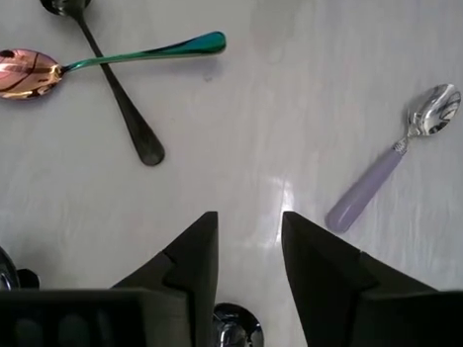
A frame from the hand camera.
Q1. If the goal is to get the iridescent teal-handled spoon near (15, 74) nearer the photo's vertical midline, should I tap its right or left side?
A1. left

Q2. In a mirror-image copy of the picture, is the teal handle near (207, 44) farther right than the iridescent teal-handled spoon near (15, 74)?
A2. no

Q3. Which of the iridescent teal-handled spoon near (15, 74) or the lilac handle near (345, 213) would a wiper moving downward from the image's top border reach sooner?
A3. the iridescent teal-handled spoon

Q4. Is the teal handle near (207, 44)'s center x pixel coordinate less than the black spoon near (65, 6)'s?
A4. no

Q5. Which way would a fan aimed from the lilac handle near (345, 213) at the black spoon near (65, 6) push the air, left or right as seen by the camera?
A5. left

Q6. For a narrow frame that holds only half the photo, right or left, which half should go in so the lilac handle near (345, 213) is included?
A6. right

